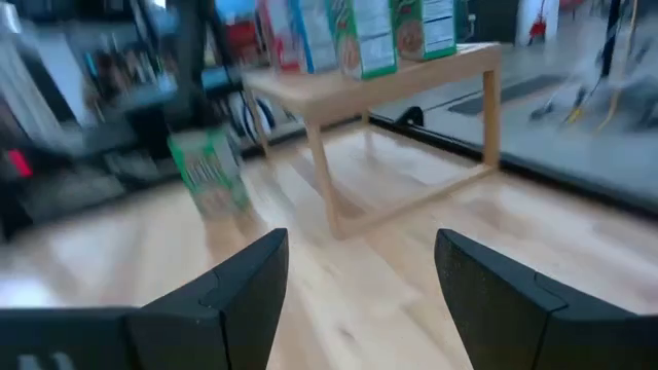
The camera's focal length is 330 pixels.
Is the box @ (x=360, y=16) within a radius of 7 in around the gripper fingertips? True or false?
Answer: false
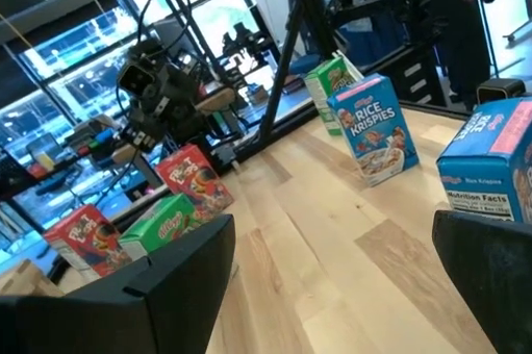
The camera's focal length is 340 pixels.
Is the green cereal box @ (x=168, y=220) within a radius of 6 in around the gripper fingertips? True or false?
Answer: false
